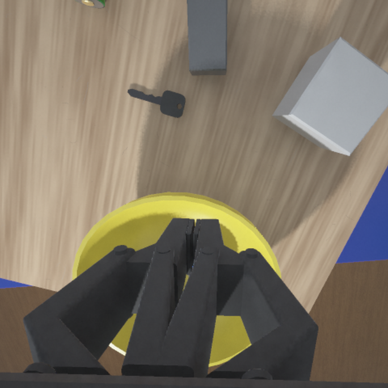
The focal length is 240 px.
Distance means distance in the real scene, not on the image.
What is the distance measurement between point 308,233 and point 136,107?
18.7 cm

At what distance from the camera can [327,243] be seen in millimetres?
213

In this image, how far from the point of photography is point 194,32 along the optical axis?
0.510 feet

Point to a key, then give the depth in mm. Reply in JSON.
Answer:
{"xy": [164, 101], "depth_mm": 187}

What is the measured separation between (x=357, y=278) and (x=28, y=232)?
4.604 ft

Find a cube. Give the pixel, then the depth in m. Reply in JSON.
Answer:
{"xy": [337, 97], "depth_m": 0.133}

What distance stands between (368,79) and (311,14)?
72mm

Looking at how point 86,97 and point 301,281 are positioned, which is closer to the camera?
point 86,97

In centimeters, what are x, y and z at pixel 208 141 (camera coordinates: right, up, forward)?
(1.3, 4.4, 19.6)

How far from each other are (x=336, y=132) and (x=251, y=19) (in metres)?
0.103

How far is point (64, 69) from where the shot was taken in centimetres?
19.0

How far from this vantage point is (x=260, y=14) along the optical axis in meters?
0.165

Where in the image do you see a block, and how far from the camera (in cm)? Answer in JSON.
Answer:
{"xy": [207, 36], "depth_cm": 15.5}

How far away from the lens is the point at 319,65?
0.133m

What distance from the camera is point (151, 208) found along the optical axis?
0.195 m

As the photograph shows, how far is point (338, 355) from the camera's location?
1.304m

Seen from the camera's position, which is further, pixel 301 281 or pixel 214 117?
pixel 301 281

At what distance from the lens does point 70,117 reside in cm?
20.1

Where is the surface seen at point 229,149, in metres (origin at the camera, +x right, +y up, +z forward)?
(0.030, 0.037, 0.196)

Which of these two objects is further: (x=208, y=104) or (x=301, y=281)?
(x=301, y=281)
